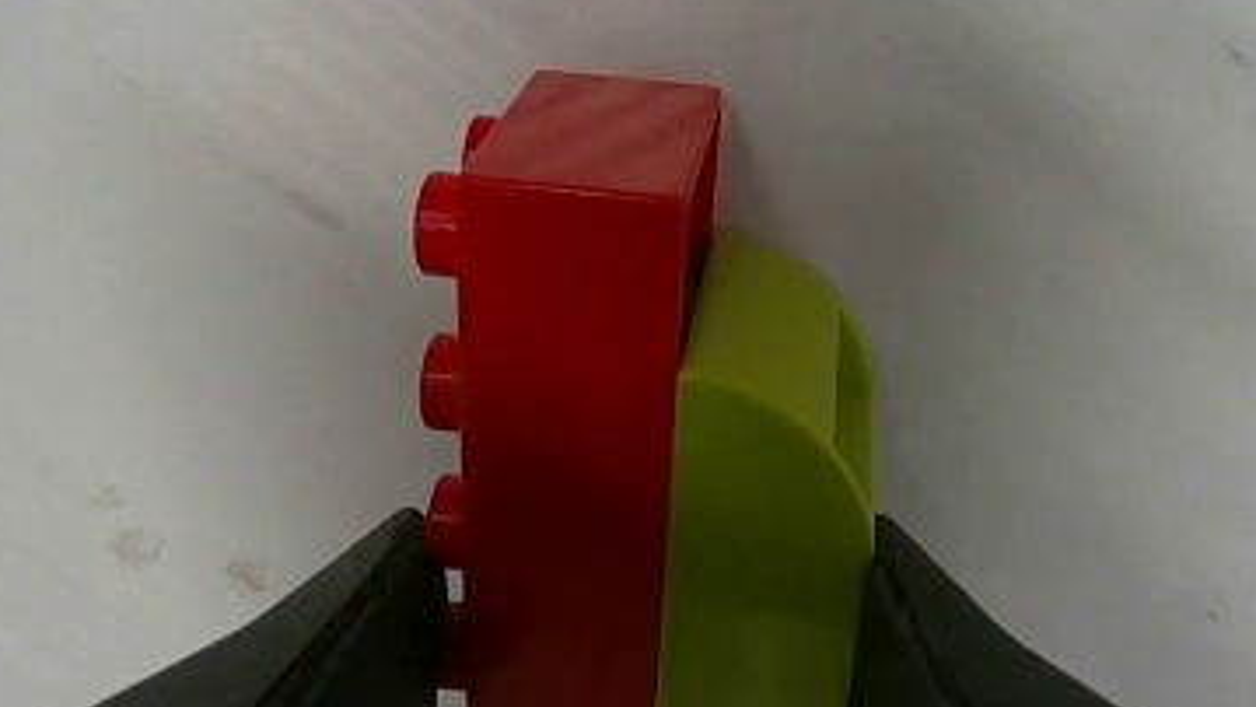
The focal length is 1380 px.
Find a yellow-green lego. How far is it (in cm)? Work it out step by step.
Pixel: (767, 512)
Edge pixels: (672, 505), (871, 520)
Span in pixels = √((871 - 672)² + (520 - 505)²) = 200 px
Physical span ≈ 1.8 cm
Depth = focal length × physical span / span in pixels = 1380 × 1.8 / 200 = 12.4 cm
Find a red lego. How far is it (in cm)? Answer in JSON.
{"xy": [582, 407], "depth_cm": 12.3}
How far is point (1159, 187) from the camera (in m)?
0.145
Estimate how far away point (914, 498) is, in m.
0.165
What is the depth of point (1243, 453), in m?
0.158
